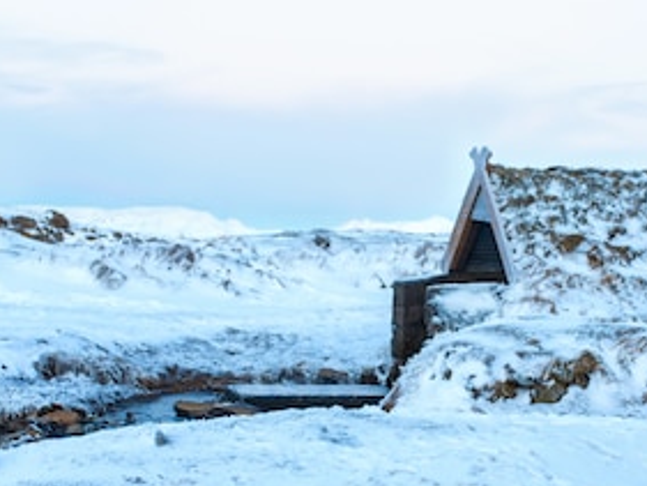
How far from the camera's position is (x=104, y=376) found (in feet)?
81.4

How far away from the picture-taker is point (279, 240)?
52.9m

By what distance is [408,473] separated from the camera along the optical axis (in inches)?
470

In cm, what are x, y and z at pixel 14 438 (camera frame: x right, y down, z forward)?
(-555, 360, 1830)

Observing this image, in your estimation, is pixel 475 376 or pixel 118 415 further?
pixel 118 415

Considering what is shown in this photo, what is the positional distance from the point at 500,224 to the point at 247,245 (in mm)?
29817

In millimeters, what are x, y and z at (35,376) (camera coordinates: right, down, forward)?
(-6549, 3126, 23208)

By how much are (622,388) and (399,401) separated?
13.3 ft

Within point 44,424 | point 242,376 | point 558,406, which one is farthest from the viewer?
point 242,376

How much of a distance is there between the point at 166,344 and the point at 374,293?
1809 centimetres

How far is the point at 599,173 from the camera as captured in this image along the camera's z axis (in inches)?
961

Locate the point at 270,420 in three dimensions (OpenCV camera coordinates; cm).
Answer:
(-80, 272, 1479)

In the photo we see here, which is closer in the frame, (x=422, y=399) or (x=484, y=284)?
(x=422, y=399)

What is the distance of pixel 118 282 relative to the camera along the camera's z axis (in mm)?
39395

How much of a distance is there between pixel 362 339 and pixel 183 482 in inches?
700

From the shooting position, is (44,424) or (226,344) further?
(226,344)

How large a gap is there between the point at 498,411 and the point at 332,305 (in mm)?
23423

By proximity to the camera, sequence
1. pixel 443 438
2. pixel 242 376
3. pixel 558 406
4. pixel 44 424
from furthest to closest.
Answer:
pixel 242 376 > pixel 44 424 > pixel 558 406 > pixel 443 438

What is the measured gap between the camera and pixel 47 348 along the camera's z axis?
2469 centimetres

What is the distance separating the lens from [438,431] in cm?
1369

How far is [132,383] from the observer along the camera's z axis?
25.1 metres

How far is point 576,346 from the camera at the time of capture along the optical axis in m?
17.1

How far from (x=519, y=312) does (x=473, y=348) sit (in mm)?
3700
